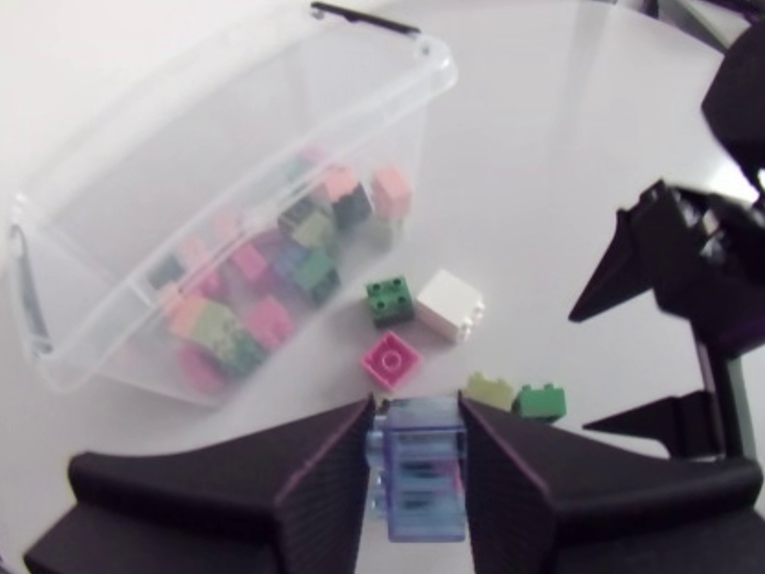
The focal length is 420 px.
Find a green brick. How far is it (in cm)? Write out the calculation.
Location: (388, 298)
Edges: (383, 279), (394, 322)
Apparent span = √((394 - 383)² + (322 - 279)²) = 44 px
Actual span ≈ 3.5 cm
Distance from the camera = focal length · actual span / apparent span = 420 · 3.5 / 44 = 33.4 cm
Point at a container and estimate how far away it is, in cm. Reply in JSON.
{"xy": [221, 201], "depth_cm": 16.2}
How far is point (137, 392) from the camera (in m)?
0.301
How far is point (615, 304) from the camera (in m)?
0.232
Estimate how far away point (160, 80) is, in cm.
23.6
